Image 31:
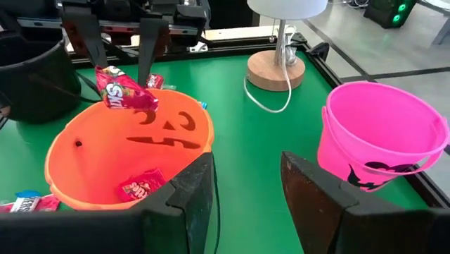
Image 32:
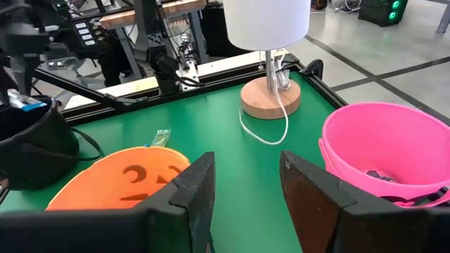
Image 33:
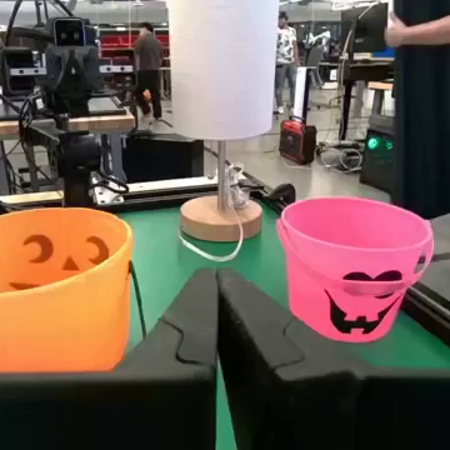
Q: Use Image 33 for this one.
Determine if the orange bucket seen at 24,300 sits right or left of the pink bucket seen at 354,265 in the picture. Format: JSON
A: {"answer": "left"}
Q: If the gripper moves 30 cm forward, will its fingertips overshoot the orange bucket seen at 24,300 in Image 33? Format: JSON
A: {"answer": true}
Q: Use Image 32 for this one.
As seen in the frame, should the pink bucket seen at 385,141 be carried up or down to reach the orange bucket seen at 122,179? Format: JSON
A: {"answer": "down"}
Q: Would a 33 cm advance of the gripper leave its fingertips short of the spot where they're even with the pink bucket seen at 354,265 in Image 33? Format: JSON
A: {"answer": false}
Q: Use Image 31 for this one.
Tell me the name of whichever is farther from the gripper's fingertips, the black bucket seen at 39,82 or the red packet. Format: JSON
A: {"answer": "black bucket"}
